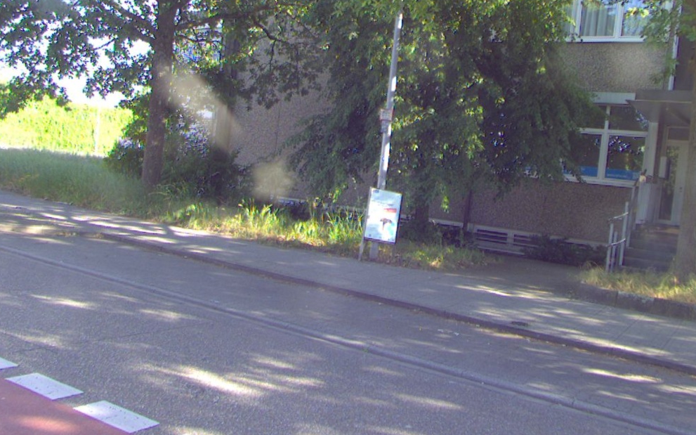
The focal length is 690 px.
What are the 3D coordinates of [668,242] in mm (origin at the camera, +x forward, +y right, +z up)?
(15857, 7355, -549)

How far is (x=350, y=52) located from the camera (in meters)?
14.4

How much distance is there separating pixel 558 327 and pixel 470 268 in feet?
16.3

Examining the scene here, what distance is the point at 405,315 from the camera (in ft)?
28.1

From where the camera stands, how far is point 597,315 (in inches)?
372

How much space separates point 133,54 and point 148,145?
14.9ft

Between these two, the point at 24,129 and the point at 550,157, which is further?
the point at 24,129

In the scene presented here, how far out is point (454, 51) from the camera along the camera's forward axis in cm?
1432

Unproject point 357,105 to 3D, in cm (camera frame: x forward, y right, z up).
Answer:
(1433, 20, 223)

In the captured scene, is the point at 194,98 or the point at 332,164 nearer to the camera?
the point at 332,164

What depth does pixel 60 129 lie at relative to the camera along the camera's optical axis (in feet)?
248

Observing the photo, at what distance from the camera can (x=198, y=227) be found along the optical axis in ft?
45.4

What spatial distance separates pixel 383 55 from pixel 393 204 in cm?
289

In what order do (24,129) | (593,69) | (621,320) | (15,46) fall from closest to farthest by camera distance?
1. (621,320)
2. (593,69)
3. (15,46)
4. (24,129)

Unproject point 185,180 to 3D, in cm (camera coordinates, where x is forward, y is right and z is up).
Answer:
(1809, -422, 91)

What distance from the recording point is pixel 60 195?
16387 millimetres

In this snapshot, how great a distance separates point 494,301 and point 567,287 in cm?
270

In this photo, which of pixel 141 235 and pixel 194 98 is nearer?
pixel 141 235

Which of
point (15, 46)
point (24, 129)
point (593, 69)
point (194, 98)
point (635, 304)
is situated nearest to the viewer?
point (635, 304)

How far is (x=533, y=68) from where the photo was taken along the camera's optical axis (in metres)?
14.6

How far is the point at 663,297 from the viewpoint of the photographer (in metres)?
10.1

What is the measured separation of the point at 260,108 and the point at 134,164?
245 inches

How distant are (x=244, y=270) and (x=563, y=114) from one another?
789 centimetres
